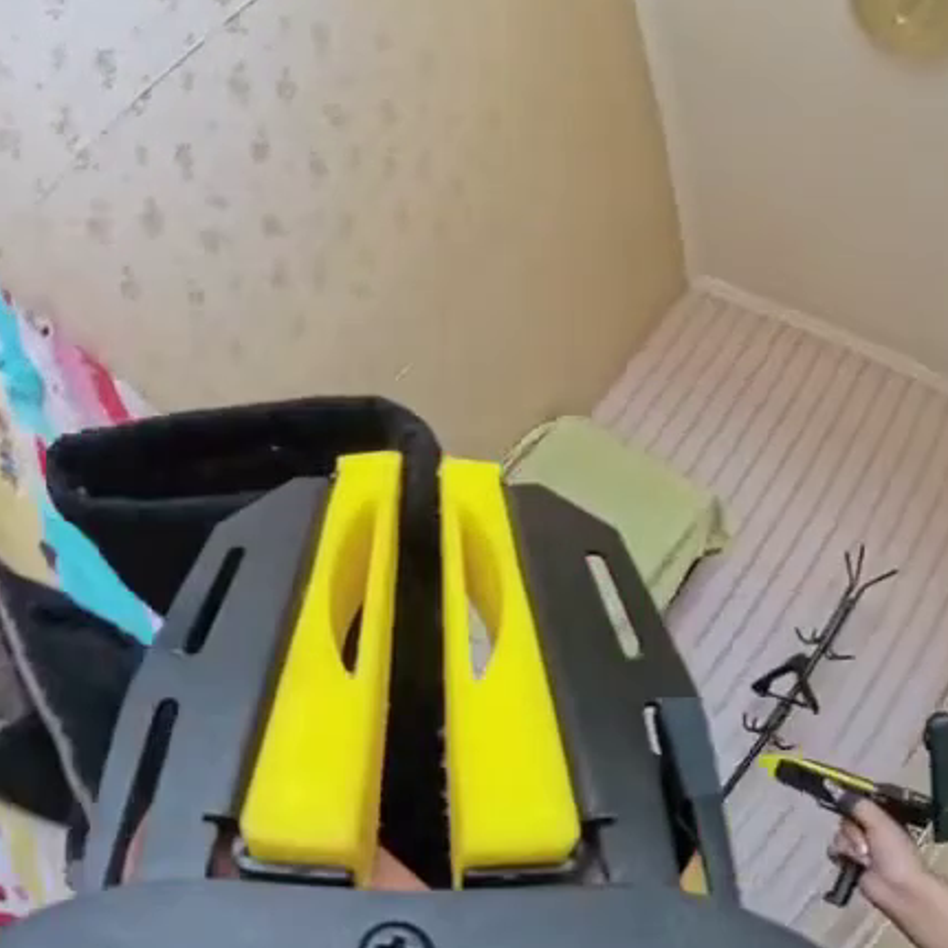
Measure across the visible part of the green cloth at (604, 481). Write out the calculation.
Real size: about 106.7 cm
Endpoints: (541, 427), (698, 561)
Apparent size = sqrt((698 - 541)^2 + (561 - 427)^2) = 206 px
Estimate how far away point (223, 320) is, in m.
1.946
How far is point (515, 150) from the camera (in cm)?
238.1
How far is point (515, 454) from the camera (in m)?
3.159
